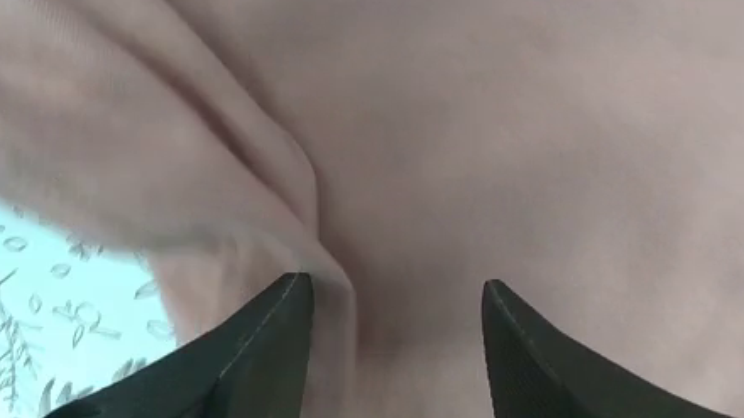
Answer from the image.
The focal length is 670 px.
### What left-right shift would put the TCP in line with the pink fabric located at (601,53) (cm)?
4.3 cm right, roughly.

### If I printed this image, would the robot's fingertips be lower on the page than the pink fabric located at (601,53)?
Yes.

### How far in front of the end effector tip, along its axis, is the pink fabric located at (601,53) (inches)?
1.2 in along the approach axis.

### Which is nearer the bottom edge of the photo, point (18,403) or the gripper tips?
Point (18,403) is closer to the bottom edge than the gripper tips.

